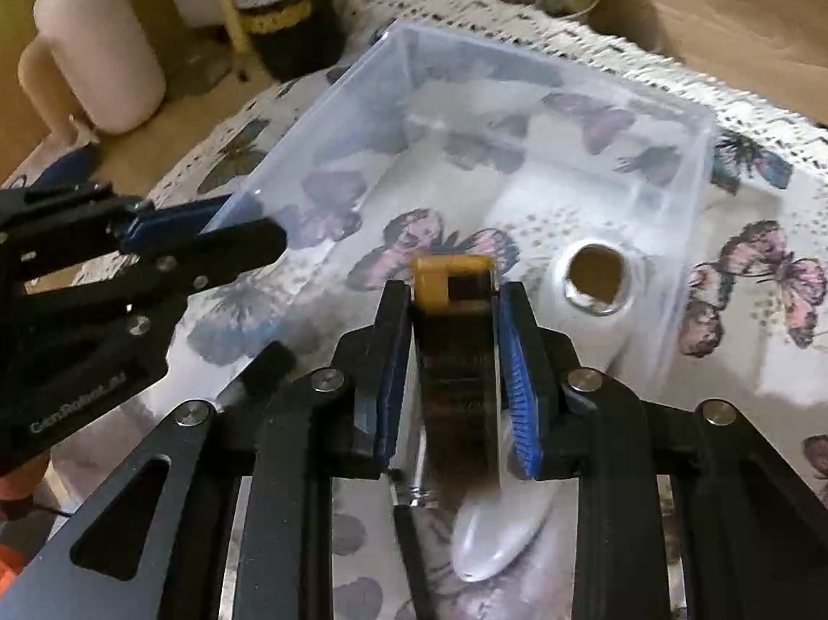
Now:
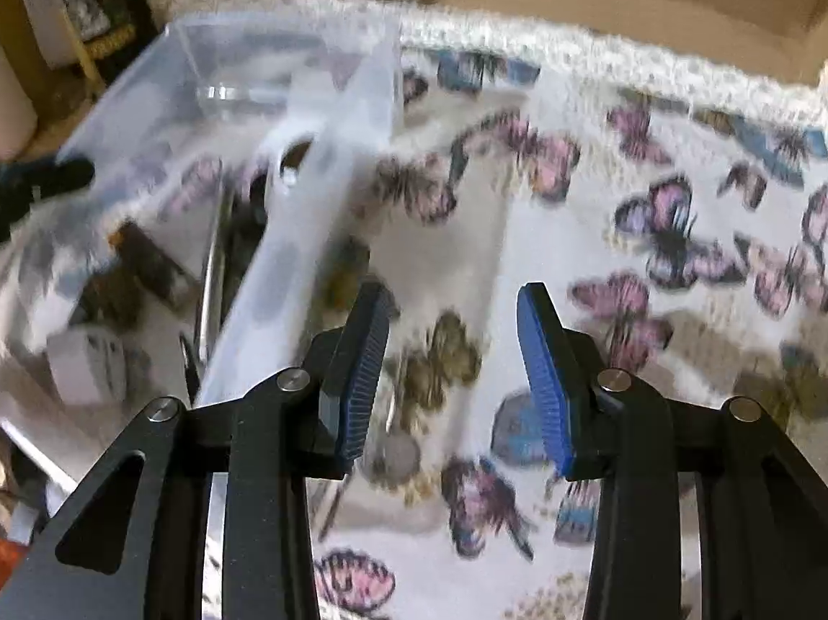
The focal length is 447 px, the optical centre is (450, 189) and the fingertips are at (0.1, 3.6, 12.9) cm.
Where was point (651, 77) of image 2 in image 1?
out of view
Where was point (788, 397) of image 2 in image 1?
out of view
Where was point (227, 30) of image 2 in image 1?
[456, 48]
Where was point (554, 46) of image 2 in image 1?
[807, 146]
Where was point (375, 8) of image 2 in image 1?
[633, 54]
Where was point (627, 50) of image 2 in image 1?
out of view
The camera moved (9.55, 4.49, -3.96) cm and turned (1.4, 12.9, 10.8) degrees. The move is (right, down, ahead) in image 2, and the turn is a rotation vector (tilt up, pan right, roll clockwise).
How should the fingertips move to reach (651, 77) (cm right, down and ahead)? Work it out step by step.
Same point in image 1: out of view, so can't triangulate
Depth ≈ 29.8 cm
Right of the camera ≈ 14.9 cm
Down from the camera ≈ -8.3 cm
Offset = (right, down, depth) - fingertips = (14.9, -8.3, 29.8) - (0.1, 3.6, 12.9) = (14.8, -11.9, 16.9) cm
Would the fingertips close on that exact spot? no
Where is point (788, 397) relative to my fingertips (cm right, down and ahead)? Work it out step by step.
Same point in image 1: out of view, so can't triangulate
Depth ≈ 15.2 cm
Right of the camera ≈ 16.4 cm
Down from the camera ≈ 10.1 cm
Offset = (right, down, depth) - fingertips = (16.4, 10.1, 15.2) - (0.1, 3.6, 12.9) = (16.3, 6.5, 2.3) cm
Would the fingertips close on that exact spot? no
